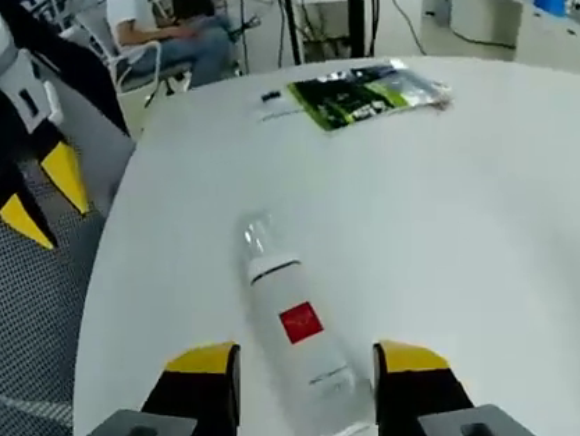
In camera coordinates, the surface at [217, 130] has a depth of 10.8 inches.
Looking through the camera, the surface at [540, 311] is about 4.6 inches away.
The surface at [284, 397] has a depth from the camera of 4.7 inches.
